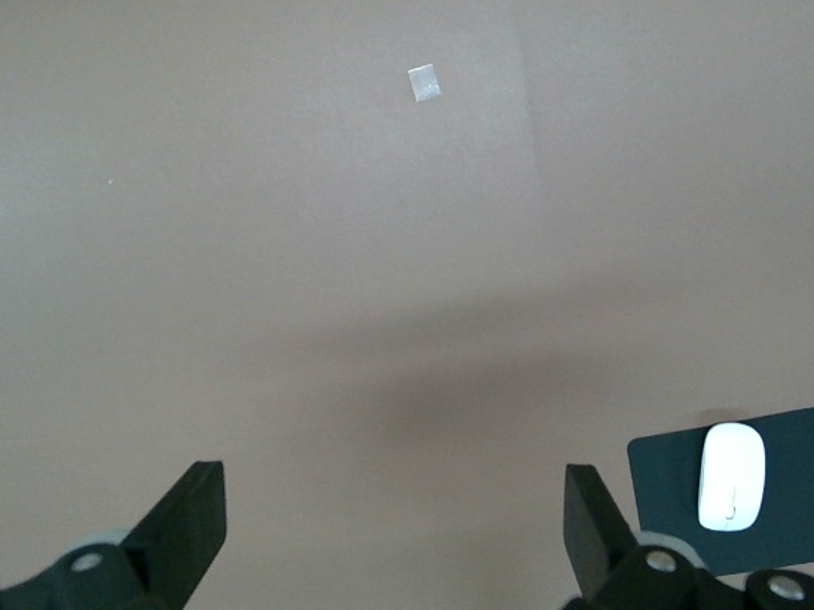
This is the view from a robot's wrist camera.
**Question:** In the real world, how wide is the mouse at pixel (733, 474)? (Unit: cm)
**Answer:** 5.9 cm

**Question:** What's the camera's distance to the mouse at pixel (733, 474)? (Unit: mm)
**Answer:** 549 mm

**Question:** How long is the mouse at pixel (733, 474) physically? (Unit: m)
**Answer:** 0.110 m

